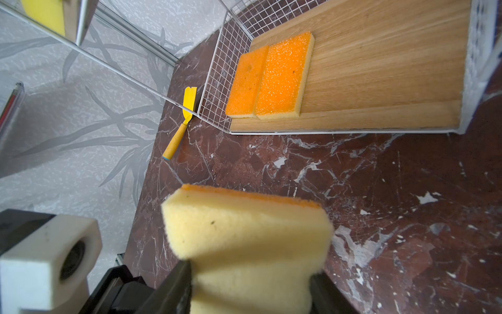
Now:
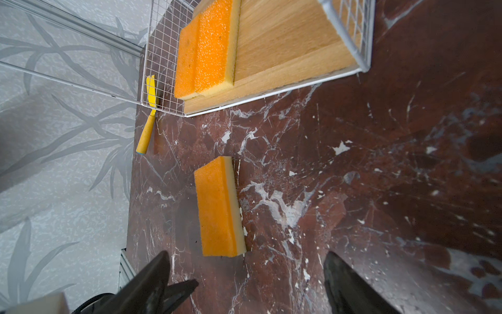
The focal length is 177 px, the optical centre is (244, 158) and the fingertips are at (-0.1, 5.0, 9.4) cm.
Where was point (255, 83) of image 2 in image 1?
[328, 119]
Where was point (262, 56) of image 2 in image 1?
[337, 97]
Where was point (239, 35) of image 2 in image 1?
[309, 73]
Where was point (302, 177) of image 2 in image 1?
[376, 218]
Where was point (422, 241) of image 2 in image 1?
out of view
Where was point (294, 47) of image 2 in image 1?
[379, 97]
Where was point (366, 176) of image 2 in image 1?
[458, 230]
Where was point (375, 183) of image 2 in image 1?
[468, 239]
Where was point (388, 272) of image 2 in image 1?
out of view
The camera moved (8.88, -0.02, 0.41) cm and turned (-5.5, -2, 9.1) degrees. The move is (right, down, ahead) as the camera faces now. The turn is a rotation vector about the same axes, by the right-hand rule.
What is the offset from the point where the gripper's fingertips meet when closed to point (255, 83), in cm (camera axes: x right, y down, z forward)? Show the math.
Same point in image 1: (328, 119)
Lens distortion: small
Without the rotation = (328, 119) rotated by (5.5, 2, -9.1) degrees = (329, 86)
Shift in x = 329 - 255 = 74 px
Pixels from centre = 329 - 244 = 85 px
Depth = (focal length * move right - pixels from centre * move ahead) / shift = (177 * 8.88 - 85 * 0.41) / 74 = (1571.76 - 34.85) / 74 = 1536.91 / 74 = 20.8 cm
Right of the camera: about 1.3 cm
Down from the camera: about -8.3 cm
From the fingertips = (right, down, depth) - fingertips = (1.3, -8.3, 20.8) - (-0.1, 5.0, 9.4) = (1.4, -13.3, 11.4) cm
Would the fingertips close on that exact spot? no
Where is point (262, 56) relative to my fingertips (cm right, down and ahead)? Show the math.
Same point in image 1: (337, 97)
Lens distortion: small
Without the rotation = (337, 97) rotated by (5.5, 2, -9.1) degrees = (336, 60)
Shift in x = 336 - 262 = 74 px
Pixels from centre = 336 - 244 = 92 px
Depth = (focal length * move right - pixels from centre * move ahead) / shift = (177 * 8.88 - 92 * 0.41) / 74 = (1571.76 - 37.72) / 74 = 1534.04 / 74 = 20.7 cm
Right of the camera: about 2.1 cm
Down from the camera: about -11.2 cm
From the fingertips = (right, down, depth) - fingertips = (2.1, -11.2, 20.7) - (-0.1, 5.0, 9.4) = (2.2, -16.2, 11.3) cm
Would the fingertips close on that exact spot? no
